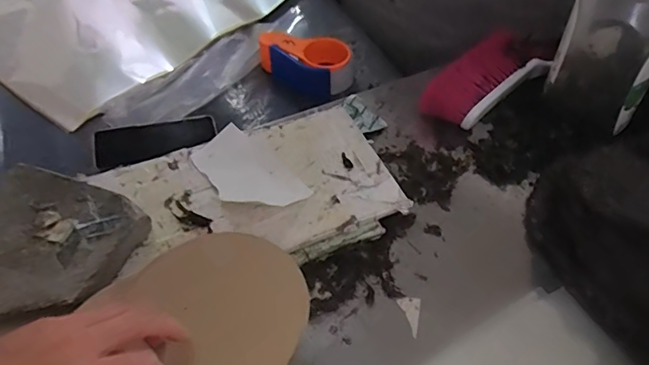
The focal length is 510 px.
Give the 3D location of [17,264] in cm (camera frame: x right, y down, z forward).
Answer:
(-26.4, 7.1, 47.0)

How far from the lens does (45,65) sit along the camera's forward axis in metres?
1.127

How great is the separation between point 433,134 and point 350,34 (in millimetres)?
360

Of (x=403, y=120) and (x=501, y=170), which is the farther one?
(x=403, y=120)

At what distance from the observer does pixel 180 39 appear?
1.125m

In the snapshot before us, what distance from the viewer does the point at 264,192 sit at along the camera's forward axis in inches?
21.52

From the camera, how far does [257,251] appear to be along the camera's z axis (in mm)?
441

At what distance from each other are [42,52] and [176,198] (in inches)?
29.37

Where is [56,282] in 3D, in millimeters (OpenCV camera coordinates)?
(-221, 83, 448)

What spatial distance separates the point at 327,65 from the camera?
2.655ft

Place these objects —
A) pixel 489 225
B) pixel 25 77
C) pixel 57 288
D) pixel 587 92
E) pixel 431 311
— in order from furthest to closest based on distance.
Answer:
pixel 25 77, pixel 587 92, pixel 489 225, pixel 431 311, pixel 57 288

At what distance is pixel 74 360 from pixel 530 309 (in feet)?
1.232

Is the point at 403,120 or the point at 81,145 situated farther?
the point at 81,145

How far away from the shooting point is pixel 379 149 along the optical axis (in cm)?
62.4

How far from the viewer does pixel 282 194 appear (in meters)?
0.546

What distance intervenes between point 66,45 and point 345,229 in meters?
0.841

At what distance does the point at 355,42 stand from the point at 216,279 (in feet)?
2.013

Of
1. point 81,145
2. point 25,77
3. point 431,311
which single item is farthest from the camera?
point 25,77

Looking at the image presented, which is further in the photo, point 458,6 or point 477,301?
point 458,6

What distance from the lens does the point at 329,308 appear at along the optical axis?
48.6cm

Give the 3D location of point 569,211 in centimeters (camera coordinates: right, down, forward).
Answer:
(25.1, 3.0, 50.2)

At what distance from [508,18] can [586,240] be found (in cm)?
40.9

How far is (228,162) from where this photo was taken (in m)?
0.578
